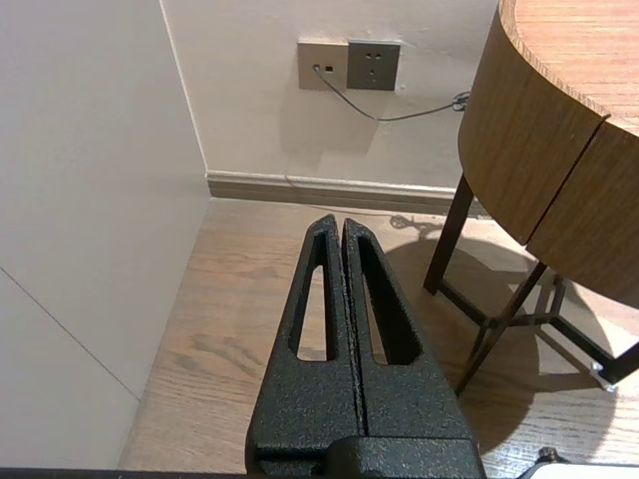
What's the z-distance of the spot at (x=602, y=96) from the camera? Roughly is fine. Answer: About 33 centimetres.
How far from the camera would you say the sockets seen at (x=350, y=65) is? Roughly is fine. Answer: About 84 centimetres.
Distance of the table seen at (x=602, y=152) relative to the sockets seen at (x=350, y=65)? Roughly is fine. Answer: About 60 centimetres.
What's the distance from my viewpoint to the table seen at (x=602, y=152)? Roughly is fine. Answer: About 33 centimetres.
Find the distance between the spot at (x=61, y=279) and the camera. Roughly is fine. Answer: About 55 centimetres.
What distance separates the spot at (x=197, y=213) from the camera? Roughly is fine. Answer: About 106 centimetres.
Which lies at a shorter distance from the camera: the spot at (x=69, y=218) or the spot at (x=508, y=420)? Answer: The spot at (x=69, y=218).
